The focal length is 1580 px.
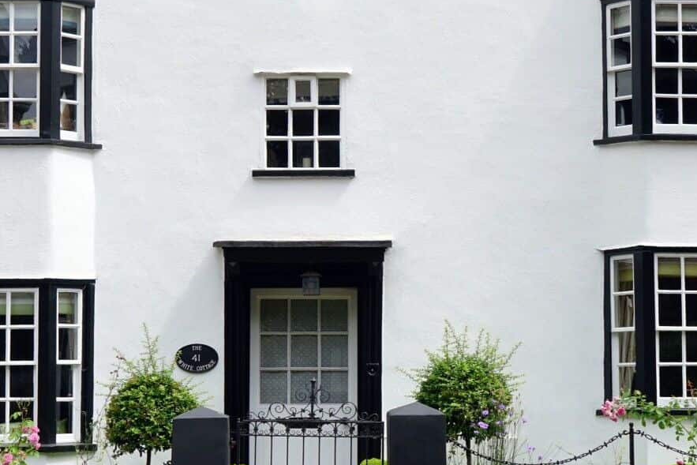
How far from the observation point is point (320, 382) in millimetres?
19062

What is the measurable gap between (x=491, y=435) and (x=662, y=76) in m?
4.69

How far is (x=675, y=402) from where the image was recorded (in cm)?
1784

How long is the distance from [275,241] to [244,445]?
248cm

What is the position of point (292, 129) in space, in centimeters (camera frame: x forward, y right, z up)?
(1892, -67, 124)

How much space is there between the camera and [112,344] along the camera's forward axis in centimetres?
1856

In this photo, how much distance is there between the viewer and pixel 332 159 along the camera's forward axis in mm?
18935

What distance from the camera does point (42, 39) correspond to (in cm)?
1838

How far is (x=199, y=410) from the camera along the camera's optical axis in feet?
50.3

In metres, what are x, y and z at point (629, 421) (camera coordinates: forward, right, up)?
(18.09, 3.23, -2.18)

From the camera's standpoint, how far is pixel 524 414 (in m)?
18.5

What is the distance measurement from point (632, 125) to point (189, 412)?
657 centimetres

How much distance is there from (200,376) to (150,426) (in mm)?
1439

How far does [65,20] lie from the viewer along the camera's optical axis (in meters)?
18.7

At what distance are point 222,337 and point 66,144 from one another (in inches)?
114

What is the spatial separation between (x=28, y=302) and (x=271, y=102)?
3.72m

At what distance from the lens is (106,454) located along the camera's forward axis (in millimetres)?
18319

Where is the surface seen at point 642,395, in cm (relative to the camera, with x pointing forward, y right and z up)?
(1788, 334, -185)
